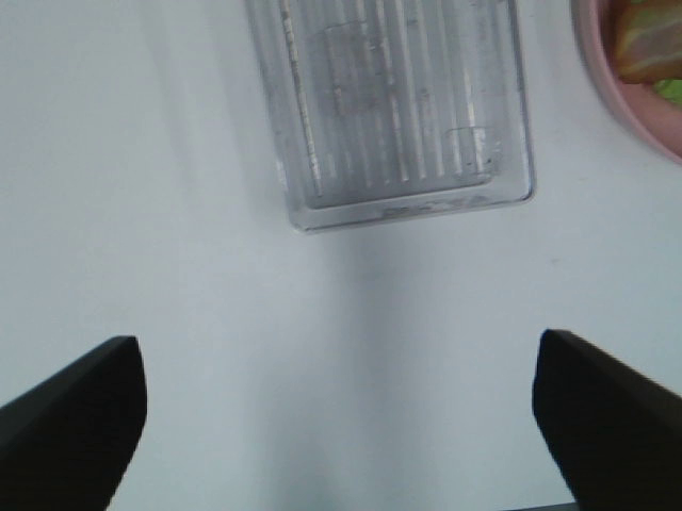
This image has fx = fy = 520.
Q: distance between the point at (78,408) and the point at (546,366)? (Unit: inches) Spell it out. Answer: Four inches
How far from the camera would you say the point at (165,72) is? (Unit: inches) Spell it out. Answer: Twelve inches
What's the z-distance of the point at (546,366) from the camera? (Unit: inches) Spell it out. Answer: Five inches
